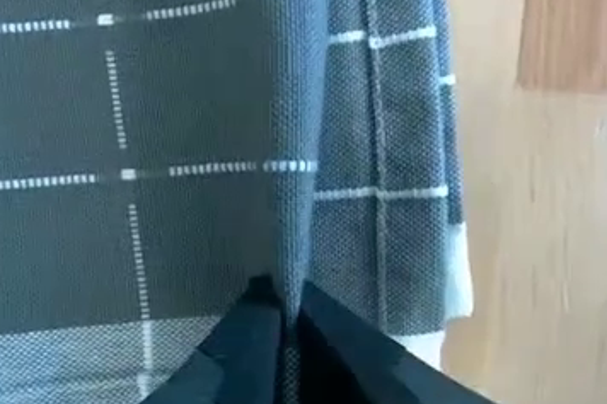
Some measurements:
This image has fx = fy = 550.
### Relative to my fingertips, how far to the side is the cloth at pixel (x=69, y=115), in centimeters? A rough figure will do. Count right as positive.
-5

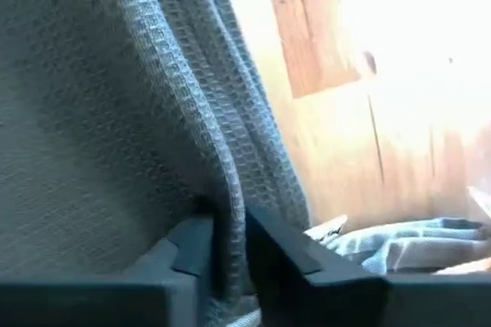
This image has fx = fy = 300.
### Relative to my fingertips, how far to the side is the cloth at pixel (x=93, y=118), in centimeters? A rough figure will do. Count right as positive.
-5

